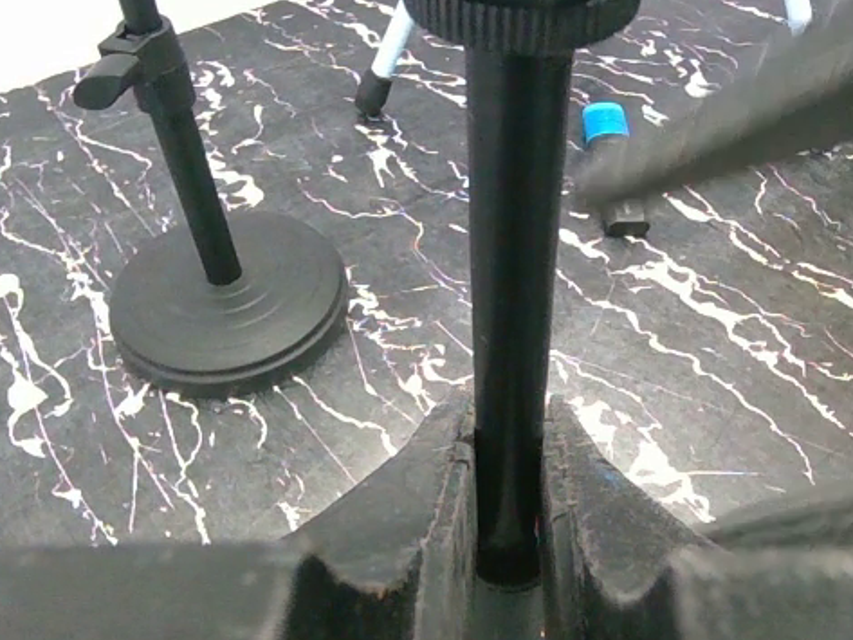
Since the small black knob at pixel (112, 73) won't move, the blue cap at pixel (601, 112) must go to the left in the image to meet it.
Toward the blue cap at pixel (601, 112), the tall black stand at pixel (224, 323) must move in the image in this vertical direction: up.
Which way the tall black stand at pixel (224, 323) moves to reach the blue cap at pixel (601, 112), left or right in the image: right.
depth from camera, the small black knob vs the blue cap at pixel (601, 112): closer
In image terms, the vertical direction the small black knob must move to reach the tall black stand at pixel (224, 323) is down.
